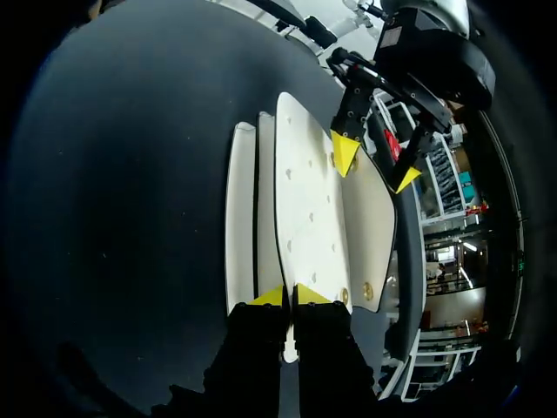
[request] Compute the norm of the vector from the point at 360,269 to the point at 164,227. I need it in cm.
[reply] 17.9
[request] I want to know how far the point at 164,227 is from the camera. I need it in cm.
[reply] 10.8
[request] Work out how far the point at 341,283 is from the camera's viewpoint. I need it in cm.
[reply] 16.4
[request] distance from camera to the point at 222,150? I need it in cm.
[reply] 15.5
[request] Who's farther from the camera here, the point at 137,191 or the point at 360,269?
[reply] point at 360,269
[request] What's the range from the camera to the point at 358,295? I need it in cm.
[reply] 17.2
